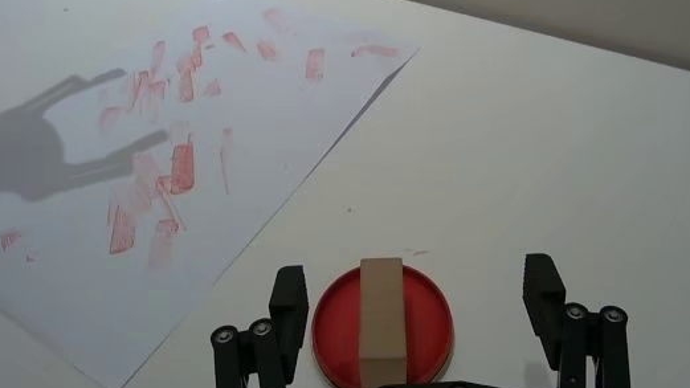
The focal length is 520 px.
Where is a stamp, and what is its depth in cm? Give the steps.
Pixel: (382, 319)
Opposite edges: (359, 324), (405, 324)
Span in the image = 405 - 359 = 46 px
Actual span ≈ 1.8 cm
Depth = focal length * actual span / span in the image = 520 * 1.8 / 46 = 20.3 cm
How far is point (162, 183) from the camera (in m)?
0.32
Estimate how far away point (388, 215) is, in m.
0.30
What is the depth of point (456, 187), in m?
0.32
